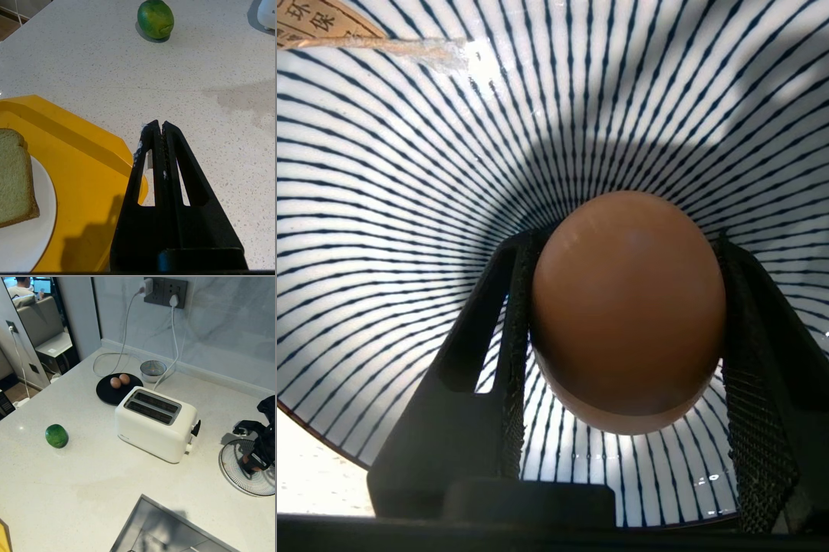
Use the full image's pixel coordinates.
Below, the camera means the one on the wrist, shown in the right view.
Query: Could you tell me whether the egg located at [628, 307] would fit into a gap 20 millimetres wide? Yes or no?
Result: no
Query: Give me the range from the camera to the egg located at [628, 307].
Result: 10 centimetres
